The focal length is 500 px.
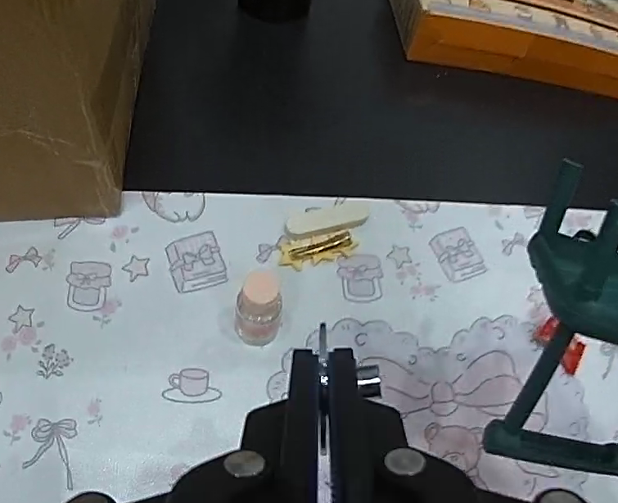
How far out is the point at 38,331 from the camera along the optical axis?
271 millimetres

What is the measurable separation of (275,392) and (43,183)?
0.615ft

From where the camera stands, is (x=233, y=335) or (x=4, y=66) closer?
(x=4, y=66)

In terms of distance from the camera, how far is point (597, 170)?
16.40 inches

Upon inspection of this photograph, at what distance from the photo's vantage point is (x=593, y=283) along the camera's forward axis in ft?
0.417

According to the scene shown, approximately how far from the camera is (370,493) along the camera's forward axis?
78 mm

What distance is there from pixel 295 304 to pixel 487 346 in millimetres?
129

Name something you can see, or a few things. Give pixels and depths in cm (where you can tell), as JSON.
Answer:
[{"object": "pink-lidded jar", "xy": [259, 314], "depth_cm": 25.7}, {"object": "orange tissue box", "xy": [521, 31], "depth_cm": 41.1}, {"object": "dark green toy stool", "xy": [604, 297]}, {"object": "patterned mat", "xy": [112, 428], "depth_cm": 25.3}]

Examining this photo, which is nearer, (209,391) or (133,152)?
(209,391)

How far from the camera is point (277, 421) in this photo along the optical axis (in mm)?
100

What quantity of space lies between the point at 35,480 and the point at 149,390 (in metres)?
0.088

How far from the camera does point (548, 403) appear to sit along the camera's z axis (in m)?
0.298

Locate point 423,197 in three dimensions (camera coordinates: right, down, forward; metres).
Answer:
(0.085, -0.040, 0.365)

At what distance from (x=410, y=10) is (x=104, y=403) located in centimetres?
40.9

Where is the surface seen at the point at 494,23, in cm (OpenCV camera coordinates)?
(17.0, -20.9, 40.5)

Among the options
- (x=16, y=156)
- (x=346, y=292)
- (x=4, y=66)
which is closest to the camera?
(x=4, y=66)

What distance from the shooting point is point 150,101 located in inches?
14.61

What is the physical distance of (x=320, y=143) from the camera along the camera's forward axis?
1.227ft
